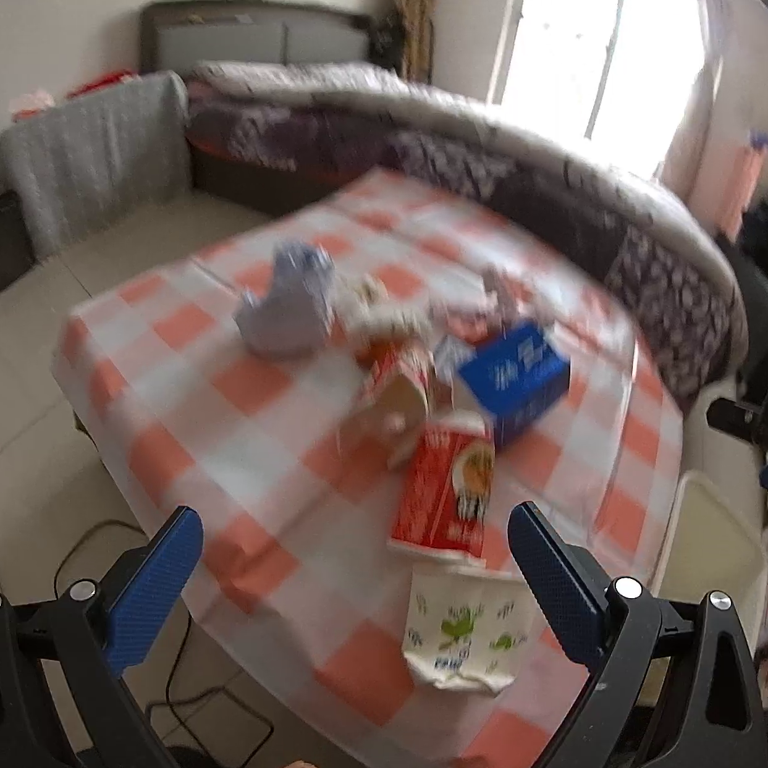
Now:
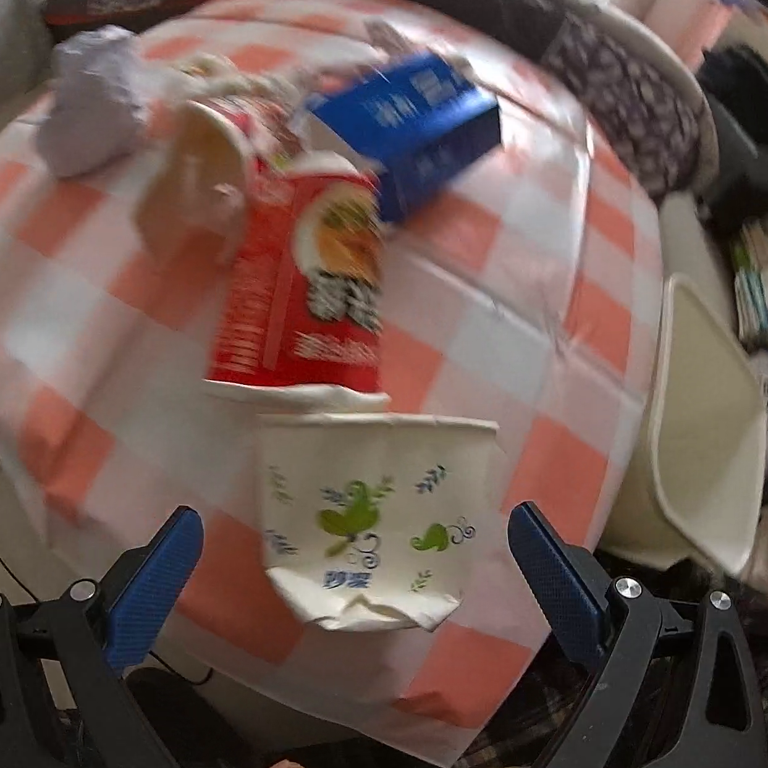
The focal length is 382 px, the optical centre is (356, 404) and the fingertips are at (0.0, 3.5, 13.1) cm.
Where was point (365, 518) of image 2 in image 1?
[466, 628]
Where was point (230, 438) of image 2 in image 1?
[382, 576]
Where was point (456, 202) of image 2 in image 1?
[534, 435]
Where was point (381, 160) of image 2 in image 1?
[496, 414]
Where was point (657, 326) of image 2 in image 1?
[667, 515]
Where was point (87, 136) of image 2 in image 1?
[288, 332]
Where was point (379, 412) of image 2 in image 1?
[481, 569]
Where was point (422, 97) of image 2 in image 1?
[522, 363]
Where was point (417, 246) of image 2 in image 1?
[508, 469]
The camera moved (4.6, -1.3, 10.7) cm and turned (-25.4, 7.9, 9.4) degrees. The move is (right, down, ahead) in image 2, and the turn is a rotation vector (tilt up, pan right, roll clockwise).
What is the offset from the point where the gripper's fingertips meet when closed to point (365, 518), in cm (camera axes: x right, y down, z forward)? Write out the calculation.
Match in image 1: (466, 628)
Lens distortion: too large to triangulate
Depth ≈ 13.0 cm
Right of the camera ≈ 0.4 cm
Down from the camera ≈ 4.0 cm
From the fingertips = (right, down, depth) − fingertips = (0.4, 4.0, 13.0) − (0.0, 3.5, 13.1) = (0.4, 0.5, -0.1) cm
Between the fingers? yes
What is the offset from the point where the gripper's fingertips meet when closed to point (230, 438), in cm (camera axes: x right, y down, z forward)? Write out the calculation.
Match in image 1: (382, 576)
Lens distortion: too large to triangulate
Depth ≈ 15.4 cm
Right of the camera ≈ -5.3 cm
Down from the camera ≈ 1.5 cm
From the fingertips = (right, down, depth) − fingertips = (-5.3, 1.5, 15.4) − (0.0, 3.5, 13.1) = (-5.3, -2.0, 2.3) cm
Between the fingers? no
